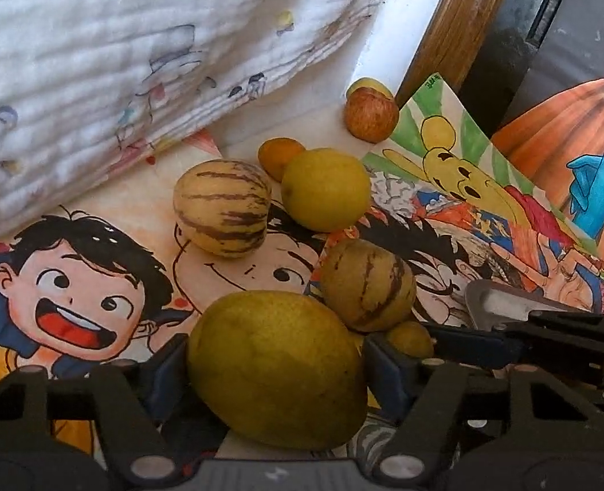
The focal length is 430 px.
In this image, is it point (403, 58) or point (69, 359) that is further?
point (403, 58)

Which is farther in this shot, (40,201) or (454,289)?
(454,289)

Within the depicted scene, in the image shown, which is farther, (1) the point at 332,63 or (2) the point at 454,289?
(1) the point at 332,63

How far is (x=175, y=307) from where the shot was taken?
18.6cm

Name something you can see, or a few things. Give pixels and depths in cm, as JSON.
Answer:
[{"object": "large pear-shaped fruit", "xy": [277, 368], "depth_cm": 12.1}]

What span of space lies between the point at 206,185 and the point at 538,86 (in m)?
0.720

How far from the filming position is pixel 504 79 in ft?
2.237

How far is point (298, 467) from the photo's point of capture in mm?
59

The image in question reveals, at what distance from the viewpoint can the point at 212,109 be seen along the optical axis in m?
0.235

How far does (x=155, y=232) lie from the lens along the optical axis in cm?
21.6

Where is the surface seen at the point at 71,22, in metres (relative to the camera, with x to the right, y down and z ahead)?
(-0.069, -0.068, 0.102)

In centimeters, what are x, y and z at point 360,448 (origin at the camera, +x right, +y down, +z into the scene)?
(2.5, 8.4, 16.2)

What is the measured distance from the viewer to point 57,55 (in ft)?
0.346

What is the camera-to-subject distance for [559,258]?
1.196ft

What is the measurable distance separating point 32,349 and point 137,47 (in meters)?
0.122

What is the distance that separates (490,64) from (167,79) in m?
0.707

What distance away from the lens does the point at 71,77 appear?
0.117m

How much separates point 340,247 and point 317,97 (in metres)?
0.304
